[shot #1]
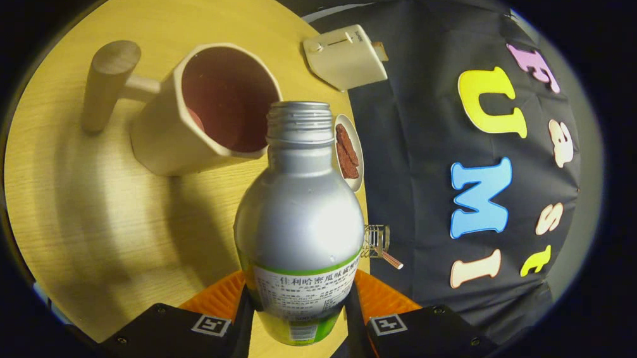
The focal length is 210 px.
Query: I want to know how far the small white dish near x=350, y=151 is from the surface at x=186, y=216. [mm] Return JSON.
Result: {"estimate_mm": 409}
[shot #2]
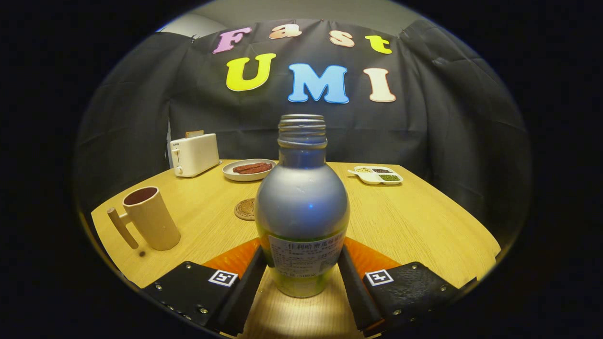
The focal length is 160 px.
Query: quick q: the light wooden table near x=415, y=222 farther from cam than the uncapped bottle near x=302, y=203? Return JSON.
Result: {"estimate": true}
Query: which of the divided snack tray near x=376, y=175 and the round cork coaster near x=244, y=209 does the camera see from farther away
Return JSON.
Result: {"estimate": "divided snack tray"}
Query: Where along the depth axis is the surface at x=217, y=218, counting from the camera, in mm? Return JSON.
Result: {"estimate_mm": 256}
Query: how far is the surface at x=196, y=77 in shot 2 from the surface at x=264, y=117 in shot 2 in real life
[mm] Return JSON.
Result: {"estimate_mm": 681}
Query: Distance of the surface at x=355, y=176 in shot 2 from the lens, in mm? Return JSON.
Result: {"estimate_mm": 484}
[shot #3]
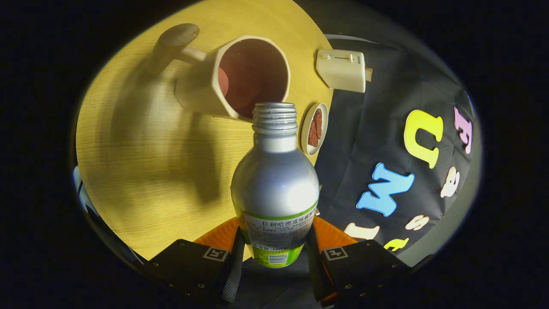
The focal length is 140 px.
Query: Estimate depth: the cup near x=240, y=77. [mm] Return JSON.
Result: {"estimate_mm": 139}
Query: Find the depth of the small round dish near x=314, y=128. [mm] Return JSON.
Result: {"estimate_mm": 449}
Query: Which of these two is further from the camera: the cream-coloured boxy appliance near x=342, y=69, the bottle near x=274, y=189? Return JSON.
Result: {"estimate": "cream-coloured boxy appliance"}
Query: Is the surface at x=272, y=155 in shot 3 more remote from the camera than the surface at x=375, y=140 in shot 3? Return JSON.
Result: {"estimate": false}
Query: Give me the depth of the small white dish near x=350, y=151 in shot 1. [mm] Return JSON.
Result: {"estimate_mm": 499}
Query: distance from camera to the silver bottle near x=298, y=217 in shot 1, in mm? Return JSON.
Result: {"estimate_mm": 74}
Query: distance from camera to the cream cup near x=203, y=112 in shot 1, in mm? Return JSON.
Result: {"estimate_mm": 162}
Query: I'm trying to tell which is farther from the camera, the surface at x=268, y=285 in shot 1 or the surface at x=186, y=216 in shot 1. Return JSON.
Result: {"estimate": "surface at x=186, y=216 in shot 1"}
